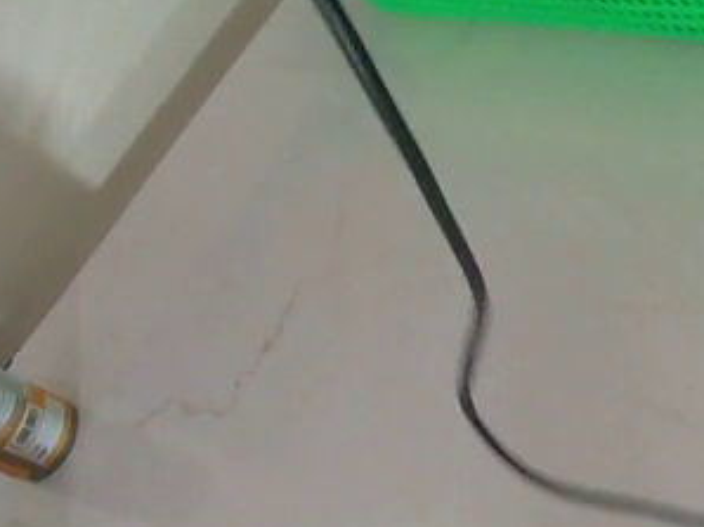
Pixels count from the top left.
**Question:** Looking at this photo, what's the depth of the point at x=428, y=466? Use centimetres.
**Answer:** 41 cm

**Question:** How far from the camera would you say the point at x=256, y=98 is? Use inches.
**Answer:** 25 in

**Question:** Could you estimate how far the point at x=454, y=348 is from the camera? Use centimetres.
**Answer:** 43 cm

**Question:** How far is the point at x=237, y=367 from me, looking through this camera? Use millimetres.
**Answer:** 515 mm

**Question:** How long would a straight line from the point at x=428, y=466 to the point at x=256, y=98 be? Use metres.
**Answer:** 0.31 m

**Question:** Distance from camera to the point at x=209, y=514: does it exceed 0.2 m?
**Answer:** Yes

